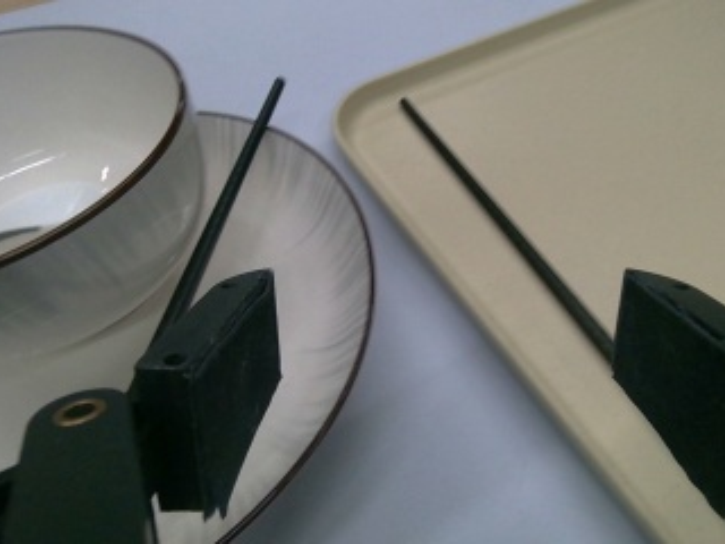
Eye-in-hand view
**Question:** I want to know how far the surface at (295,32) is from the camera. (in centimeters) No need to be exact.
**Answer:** Approximately 30 centimeters.

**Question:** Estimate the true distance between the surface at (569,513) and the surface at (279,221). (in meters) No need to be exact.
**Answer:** About 0.14 meters apart.

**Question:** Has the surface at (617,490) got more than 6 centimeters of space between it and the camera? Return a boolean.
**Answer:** True

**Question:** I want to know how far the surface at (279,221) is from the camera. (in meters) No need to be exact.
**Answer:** About 0.20 meters from the camera.

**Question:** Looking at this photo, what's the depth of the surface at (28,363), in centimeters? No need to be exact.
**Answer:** 17 centimeters, roughly.

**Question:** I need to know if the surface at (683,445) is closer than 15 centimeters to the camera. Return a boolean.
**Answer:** True

